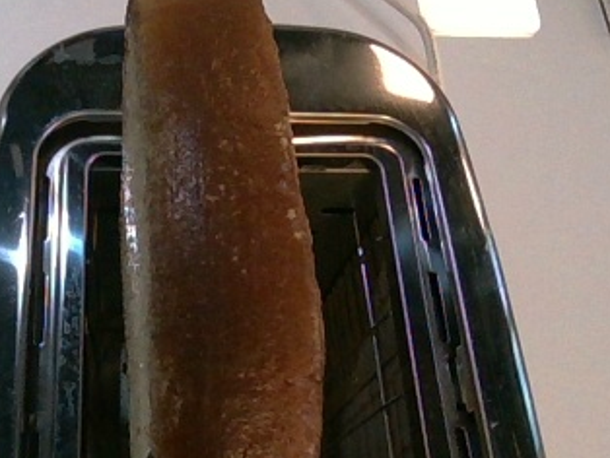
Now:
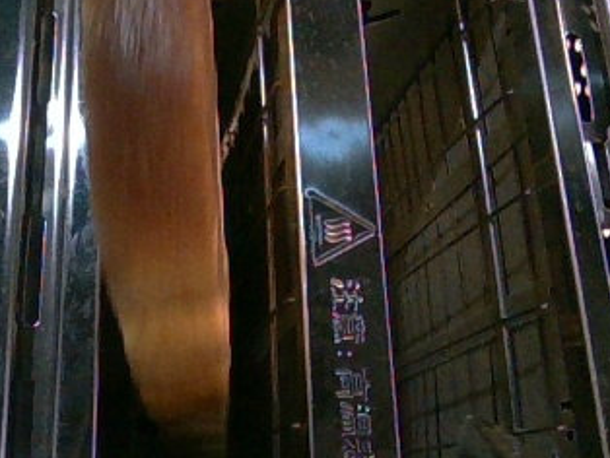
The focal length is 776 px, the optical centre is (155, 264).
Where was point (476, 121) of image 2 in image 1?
[373, 328]
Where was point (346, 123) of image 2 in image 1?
hidden
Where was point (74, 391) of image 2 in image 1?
out of view
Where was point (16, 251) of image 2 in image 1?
out of view
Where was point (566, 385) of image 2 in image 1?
out of view
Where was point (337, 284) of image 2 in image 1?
out of view
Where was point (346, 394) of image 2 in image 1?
out of view
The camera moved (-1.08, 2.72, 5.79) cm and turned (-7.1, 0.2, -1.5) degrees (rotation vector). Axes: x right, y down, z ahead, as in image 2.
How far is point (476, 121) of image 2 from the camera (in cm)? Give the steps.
In image 1: (373, 328)
Lens distortion: small
With the camera's turn undone = (373, 328) rotated by (7.1, -0.2, 1.5) degrees = (369, 237)
Shift in y = 237 − 121 = 116 px
Pixels from centre = 237 − 264 = -27 px
Depth = (focal length × move down − pixels from centre × move ahead) ÷ shift = (776 × 2.72 − (-27) × 5.79) ÷ 116 = (2110.72 − (-156.33)) ÷ 116 = 2267.05 ÷ 116 = 19.5 cm
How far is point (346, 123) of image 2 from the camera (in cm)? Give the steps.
In image 1: hidden, so can't triangulate
Depth by eye ≈ 15.4 cm
